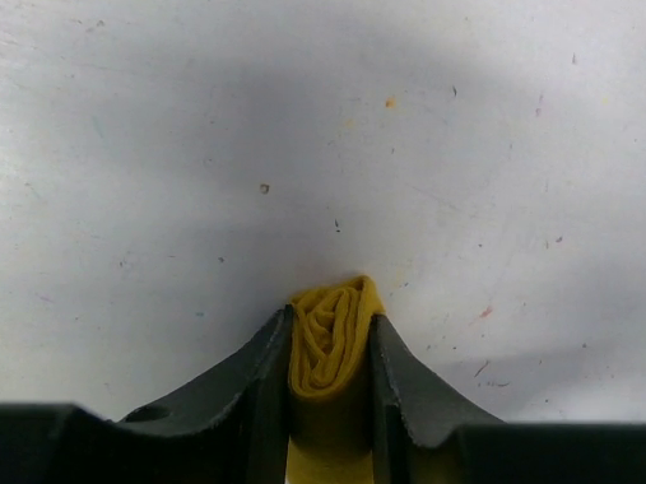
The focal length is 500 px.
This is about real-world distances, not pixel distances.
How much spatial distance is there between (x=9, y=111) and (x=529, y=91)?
14.4 centimetres

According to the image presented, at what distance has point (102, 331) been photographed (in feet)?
0.440

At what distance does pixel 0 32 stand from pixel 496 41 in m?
0.126

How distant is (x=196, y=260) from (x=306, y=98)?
5.2 cm

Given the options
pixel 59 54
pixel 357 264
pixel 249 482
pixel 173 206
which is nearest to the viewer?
pixel 249 482

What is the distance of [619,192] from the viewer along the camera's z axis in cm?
19.6

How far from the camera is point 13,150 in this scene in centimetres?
11.2

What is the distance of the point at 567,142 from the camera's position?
17.5 centimetres

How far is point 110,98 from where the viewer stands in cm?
11.6

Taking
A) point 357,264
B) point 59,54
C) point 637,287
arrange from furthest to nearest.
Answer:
1. point 637,287
2. point 357,264
3. point 59,54

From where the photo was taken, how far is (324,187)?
144 millimetres

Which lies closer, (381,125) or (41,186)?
(41,186)

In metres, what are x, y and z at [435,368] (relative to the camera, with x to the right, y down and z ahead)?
(0.044, 0.049, 0.190)

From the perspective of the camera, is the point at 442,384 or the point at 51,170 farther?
the point at 51,170

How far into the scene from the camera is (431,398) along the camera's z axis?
82 millimetres

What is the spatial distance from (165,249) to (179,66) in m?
0.045

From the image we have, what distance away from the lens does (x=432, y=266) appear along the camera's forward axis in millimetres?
171

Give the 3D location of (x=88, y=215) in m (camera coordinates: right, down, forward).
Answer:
(-0.056, -0.006, 0.123)

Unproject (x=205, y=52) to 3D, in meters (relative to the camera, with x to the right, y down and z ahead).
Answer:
(-0.027, -0.044, 0.120)

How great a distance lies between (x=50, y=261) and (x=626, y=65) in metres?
0.193

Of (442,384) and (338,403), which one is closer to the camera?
(442,384)

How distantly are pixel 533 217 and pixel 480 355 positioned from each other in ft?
0.196

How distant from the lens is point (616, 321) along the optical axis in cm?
22.8
